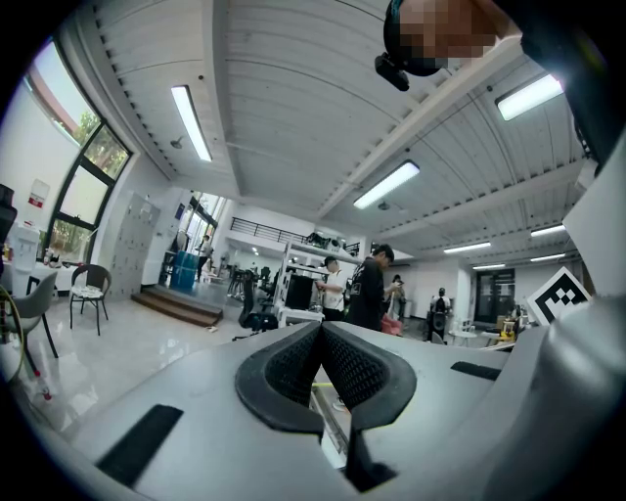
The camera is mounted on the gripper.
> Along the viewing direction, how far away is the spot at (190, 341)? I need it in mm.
Approximately 1426 mm.
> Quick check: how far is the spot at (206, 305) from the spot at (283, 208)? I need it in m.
Around 2.669 m.
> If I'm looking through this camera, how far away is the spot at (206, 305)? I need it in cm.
Somewhere near 244.4 cm.
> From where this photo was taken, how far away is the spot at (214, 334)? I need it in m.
Maybe 1.856 m.
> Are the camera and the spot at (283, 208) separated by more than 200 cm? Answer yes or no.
yes
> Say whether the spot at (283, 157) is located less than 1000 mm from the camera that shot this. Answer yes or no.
no
